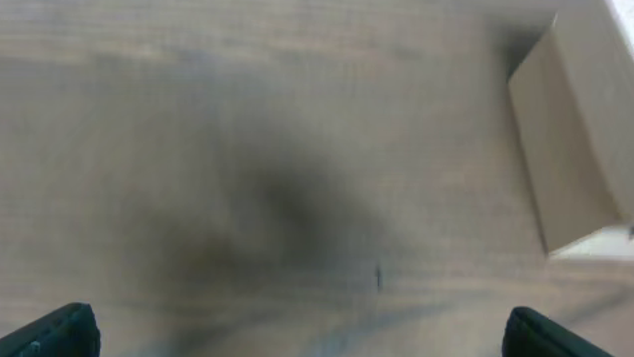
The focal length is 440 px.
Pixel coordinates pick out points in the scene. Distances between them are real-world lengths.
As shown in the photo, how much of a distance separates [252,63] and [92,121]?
0.386ft

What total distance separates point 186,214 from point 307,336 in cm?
10.1

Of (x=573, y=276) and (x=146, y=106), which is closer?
(x=573, y=276)

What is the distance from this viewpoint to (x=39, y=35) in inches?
12.15

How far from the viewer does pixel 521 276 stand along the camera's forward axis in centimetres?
26.5

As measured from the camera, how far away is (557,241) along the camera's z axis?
26.3 cm

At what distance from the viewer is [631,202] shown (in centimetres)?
21.0

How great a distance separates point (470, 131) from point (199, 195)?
0.622 feet

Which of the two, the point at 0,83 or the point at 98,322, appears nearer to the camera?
the point at 98,322

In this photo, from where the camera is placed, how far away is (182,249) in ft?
0.823

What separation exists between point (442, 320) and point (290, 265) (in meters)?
0.092

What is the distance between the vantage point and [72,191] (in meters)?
0.259

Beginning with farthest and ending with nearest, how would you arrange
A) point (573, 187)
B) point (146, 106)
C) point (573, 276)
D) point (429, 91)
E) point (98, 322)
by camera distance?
1. point (429, 91)
2. point (146, 106)
3. point (573, 276)
4. point (573, 187)
5. point (98, 322)

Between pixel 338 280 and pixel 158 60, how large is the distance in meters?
0.200

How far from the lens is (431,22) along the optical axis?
350 millimetres

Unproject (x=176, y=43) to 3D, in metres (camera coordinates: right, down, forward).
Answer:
(-0.105, -0.100, 0.317)

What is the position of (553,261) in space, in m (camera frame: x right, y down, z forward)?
(0.144, 0.051, 0.271)

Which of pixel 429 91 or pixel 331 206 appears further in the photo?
pixel 429 91

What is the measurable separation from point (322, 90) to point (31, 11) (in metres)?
0.232

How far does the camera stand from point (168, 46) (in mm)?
316

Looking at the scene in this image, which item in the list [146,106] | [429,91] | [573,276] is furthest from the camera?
[429,91]

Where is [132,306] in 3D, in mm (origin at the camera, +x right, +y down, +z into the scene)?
(-102, 71, 234)

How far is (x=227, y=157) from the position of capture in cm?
28.0
